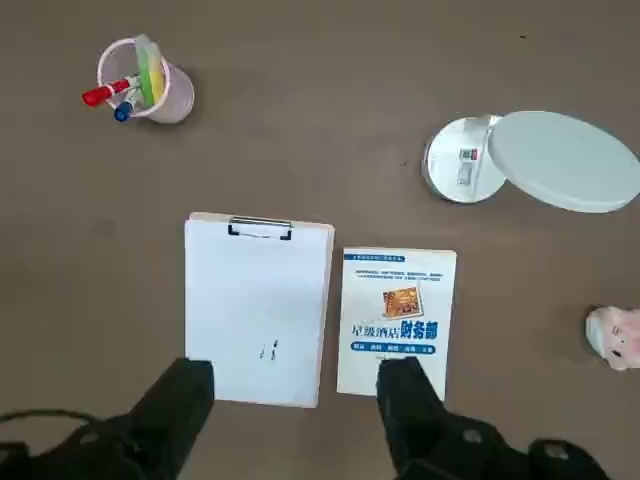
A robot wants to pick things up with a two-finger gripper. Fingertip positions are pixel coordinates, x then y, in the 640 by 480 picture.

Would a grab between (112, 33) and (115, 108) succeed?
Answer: No

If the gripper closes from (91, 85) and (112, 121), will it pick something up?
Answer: Yes

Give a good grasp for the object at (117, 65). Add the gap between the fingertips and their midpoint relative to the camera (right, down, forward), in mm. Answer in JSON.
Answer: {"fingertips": [[101, 114], [102, 33]], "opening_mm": 90, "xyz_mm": [-260, -200, 452]}

